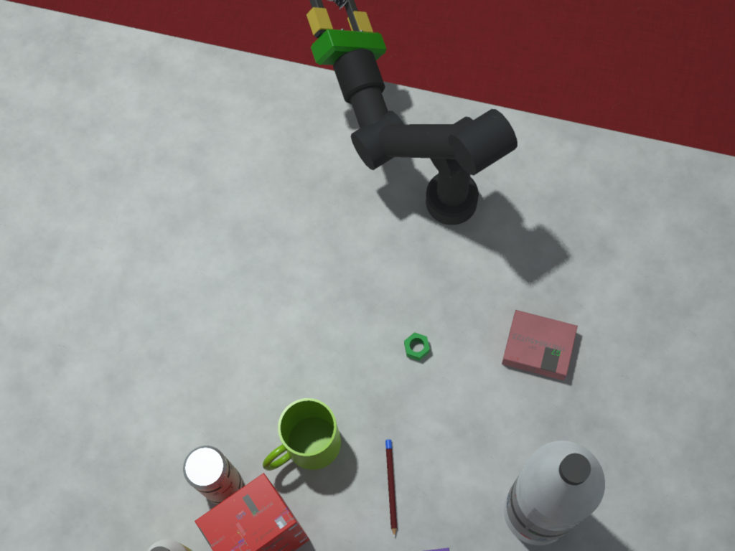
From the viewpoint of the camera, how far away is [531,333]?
4.448ft

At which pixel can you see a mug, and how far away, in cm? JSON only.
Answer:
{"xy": [306, 436], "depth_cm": 133.9}

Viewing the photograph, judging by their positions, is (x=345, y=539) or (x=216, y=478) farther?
(x=345, y=539)

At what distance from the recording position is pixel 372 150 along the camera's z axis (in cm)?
132.2

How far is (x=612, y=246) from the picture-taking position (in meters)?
1.427

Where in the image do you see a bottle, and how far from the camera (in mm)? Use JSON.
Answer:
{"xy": [553, 493], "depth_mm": 1042}

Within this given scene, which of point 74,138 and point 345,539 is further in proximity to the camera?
point 74,138

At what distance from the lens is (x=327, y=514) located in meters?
1.304

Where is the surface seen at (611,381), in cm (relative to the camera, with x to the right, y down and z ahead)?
(33.2, 14.4, 135.6)

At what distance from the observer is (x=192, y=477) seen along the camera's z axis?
3.917ft

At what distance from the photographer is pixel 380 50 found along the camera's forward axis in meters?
1.391

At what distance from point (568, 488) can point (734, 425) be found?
1.358ft

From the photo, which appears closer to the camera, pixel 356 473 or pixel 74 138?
pixel 356 473

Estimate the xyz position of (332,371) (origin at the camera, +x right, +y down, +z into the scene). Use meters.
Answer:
(-0.048, 0.132, 1.374)

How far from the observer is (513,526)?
4.105ft

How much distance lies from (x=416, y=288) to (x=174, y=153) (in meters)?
0.424

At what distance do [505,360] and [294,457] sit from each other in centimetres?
31.3

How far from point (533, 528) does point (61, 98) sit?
960 mm

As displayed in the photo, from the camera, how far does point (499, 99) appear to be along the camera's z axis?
2.558m
